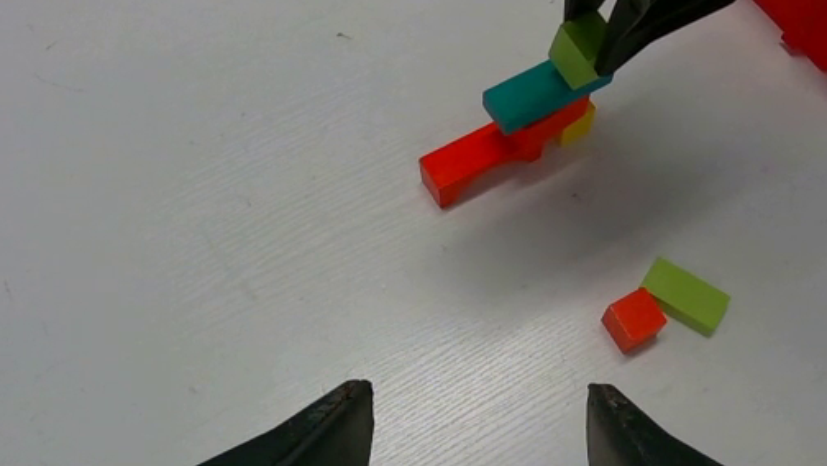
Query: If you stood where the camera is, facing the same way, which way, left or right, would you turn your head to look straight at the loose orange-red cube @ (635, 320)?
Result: Right.
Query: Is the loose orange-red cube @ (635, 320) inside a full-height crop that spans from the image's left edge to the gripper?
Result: No.
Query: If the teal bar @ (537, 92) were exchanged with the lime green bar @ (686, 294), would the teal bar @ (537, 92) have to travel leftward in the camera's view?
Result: No.
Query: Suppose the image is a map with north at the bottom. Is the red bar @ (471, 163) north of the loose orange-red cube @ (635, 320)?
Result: No.
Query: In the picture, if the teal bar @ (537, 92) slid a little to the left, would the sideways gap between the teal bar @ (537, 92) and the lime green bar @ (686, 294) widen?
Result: Yes.
